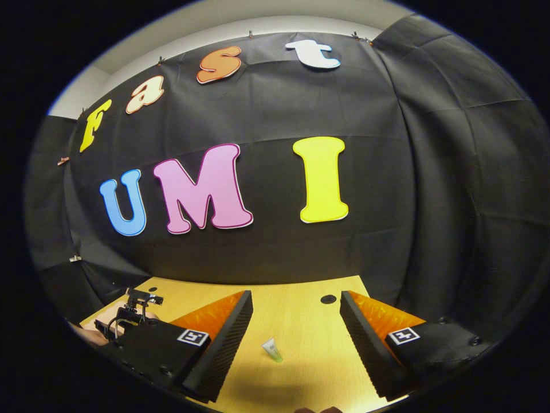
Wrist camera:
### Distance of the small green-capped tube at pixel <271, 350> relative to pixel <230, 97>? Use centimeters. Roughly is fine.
84 centimeters or so.

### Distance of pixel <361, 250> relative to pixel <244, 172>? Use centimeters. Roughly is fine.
53 centimeters or so.

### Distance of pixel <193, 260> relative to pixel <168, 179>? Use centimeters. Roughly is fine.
38 centimeters or so.

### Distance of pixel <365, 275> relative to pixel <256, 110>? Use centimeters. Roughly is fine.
82 centimeters or so.

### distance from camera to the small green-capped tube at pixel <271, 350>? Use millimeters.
It's about 274 millimeters away.

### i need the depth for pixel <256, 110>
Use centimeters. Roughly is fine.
The camera is 54 centimeters from pixel <256, 110>.

